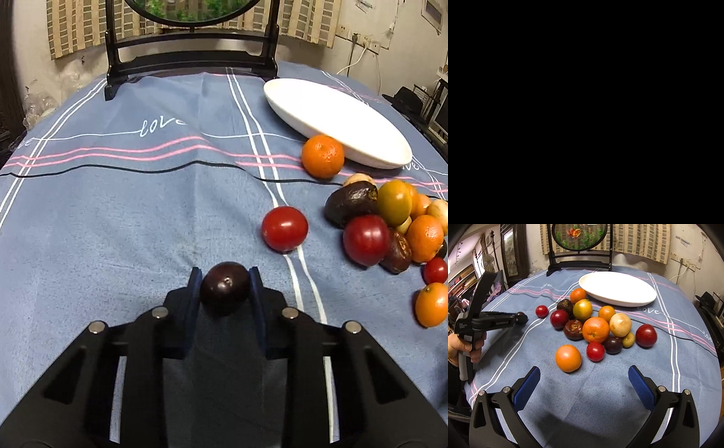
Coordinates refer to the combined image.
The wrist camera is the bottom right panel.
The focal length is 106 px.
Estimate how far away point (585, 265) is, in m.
0.480
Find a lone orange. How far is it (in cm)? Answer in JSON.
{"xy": [568, 357], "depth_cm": 13.5}
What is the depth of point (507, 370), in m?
0.152
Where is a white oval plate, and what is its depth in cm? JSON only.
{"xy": [618, 288], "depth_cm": 32.5}
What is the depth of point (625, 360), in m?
0.160
